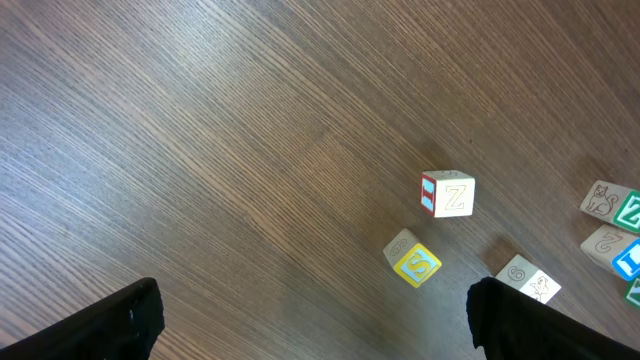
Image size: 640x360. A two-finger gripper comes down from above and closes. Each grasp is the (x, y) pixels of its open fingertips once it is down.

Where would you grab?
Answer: [[439, 154], [443, 222]]

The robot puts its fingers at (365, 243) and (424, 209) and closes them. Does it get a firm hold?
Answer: No

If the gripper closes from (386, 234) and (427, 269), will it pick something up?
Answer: Yes

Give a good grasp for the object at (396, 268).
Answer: [[369, 252], [444, 251]]

